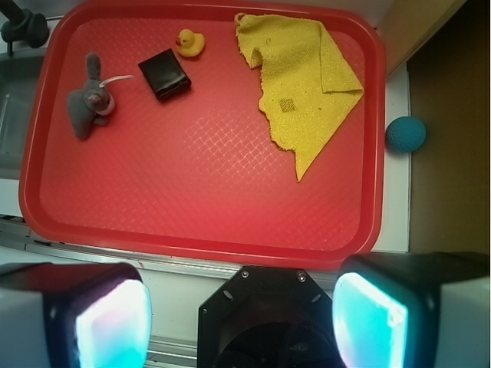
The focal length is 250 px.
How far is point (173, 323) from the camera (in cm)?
28.3
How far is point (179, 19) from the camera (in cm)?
31.3
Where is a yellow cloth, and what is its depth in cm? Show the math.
Position in the image: (304, 84)
Edges: (254, 15), (332, 135)
Apparent size = √((332 − 254)² + (135 − 15)²) = 143 px
Physical size ≈ 16.9 cm
Depth = focal length × physical size ÷ apparent size = 250 × 16.9 ÷ 143 = 29.5 cm
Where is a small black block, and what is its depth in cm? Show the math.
Position in the image: (165, 73)
Edges: (155, 55), (175, 94)
Apparent size = √((175 − 155)² + (94 − 55)²) = 44 px
Physical size ≈ 5.0 cm
Depth = focal length × physical size ÷ apparent size = 250 × 5.0 ÷ 44 = 28.4 cm
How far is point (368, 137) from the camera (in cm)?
28.8
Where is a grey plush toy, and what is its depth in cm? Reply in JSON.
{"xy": [90, 103], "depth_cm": 25.8}
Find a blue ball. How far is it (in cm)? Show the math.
Position in the image: (406, 134)
Edges: (386, 135), (426, 135)
Apparent size = 426 − 386 = 40 px
Physical size ≈ 4.2 cm
Depth = focal length × physical size ÷ apparent size = 250 × 4.2 ÷ 40 = 26.2 cm
